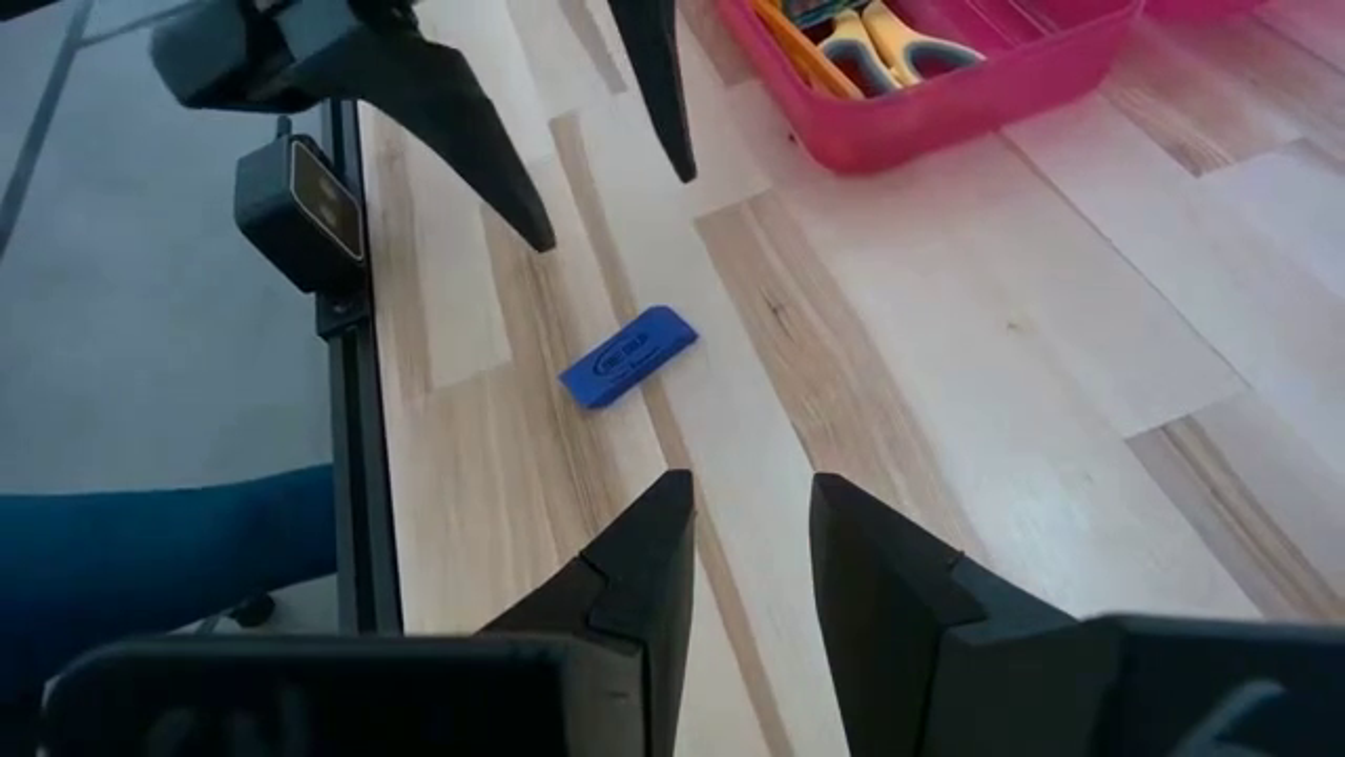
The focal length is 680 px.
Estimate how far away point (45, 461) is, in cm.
145.7
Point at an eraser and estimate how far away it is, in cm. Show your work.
Pixel: (629, 356)
Opposite edges: (572, 398), (680, 318)
Apparent size = √((680 − 572)² + (398 − 318)²) = 134 px
Physical size ≈ 5.0 cm
Depth = focal length × physical size / apparent size = 680 × 5.0 / 134 = 25.4 cm
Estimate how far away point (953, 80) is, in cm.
25.2
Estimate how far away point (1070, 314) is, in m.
0.232
